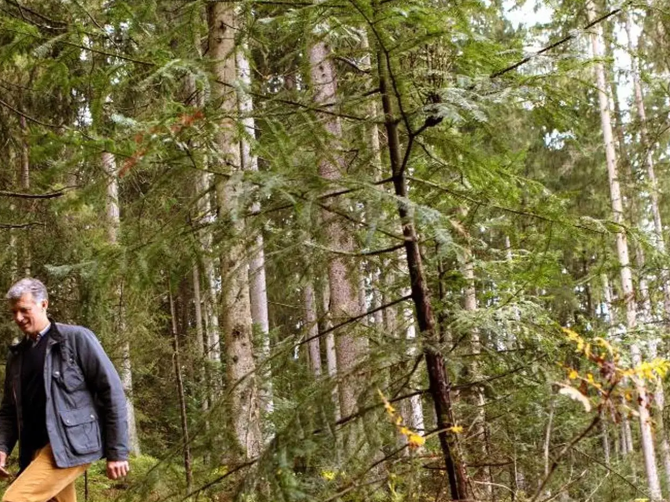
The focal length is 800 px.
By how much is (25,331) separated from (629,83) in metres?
21.1

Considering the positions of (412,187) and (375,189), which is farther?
(412,187)

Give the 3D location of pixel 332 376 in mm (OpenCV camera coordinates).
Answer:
(-19, 610, 3851)

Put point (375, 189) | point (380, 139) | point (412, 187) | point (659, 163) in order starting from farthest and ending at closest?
1. point (659, 163)
2. point (380, 139)
3. point (412, 187)
4. point (375, 189)

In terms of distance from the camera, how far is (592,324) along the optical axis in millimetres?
3981

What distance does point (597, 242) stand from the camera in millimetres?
4328

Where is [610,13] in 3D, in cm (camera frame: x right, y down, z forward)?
(129, -112, 413)

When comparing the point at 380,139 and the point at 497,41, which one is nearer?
the point at 497,41

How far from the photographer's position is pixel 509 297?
12.9 ft

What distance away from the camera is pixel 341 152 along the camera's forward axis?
14.7 ft

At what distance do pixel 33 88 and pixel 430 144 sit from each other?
3.09 meters

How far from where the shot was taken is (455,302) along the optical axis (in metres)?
4.20

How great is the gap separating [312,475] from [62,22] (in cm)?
465

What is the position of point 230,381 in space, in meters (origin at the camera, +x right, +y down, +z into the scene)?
(-1.16, 1.45, 8.70)

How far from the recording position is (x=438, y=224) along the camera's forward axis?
12.1 ft

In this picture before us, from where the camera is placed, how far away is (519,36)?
423cm

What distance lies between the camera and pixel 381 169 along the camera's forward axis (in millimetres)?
4805

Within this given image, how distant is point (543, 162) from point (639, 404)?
25723 mm

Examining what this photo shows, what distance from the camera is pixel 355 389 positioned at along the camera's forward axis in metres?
4.30

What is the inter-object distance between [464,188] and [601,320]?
1081mm

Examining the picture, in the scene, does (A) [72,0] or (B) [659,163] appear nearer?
(A) [72,0]

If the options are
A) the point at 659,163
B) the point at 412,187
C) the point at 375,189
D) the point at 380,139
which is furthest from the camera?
the point at 659,163

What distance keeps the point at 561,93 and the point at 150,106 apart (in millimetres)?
5055
